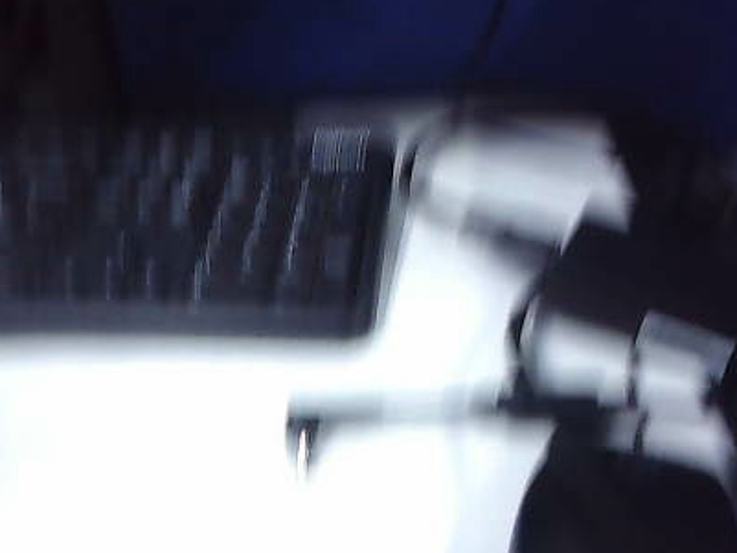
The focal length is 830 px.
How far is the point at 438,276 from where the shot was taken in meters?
0.404

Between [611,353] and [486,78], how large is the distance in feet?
0.919

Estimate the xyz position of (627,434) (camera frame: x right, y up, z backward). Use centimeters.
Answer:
(9.5, -5.8, -31.2)

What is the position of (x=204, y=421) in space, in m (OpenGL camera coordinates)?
(-0.066, -0.058, -0.333)

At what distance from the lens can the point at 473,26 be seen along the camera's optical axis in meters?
0.558

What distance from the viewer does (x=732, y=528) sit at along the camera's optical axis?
23.9 cm

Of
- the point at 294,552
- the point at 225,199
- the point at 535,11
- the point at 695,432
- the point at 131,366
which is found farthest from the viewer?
the point at 535,11

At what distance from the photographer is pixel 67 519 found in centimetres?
29.5

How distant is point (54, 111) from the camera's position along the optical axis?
468 millimetres

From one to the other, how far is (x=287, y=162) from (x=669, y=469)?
0.834 ft

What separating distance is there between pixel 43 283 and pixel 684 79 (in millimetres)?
432

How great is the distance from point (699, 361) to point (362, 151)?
0.660 feet

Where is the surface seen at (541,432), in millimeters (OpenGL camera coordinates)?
(65, -59, -319)

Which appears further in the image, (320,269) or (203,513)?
(320,269)

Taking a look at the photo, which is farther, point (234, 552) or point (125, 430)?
point (125, 430)

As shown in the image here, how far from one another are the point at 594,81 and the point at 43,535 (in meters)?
0.450

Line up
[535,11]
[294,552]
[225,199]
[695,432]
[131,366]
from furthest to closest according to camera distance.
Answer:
[535,11] → [225,199] → [131,366] → [695,432] → [294,552]

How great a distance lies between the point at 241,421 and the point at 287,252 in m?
0.090

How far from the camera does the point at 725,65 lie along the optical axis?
0.566m

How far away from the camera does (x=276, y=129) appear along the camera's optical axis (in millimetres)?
464

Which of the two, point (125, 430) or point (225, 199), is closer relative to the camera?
point (125, 430)

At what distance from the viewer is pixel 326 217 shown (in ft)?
1.334

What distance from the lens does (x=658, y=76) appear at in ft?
1.875
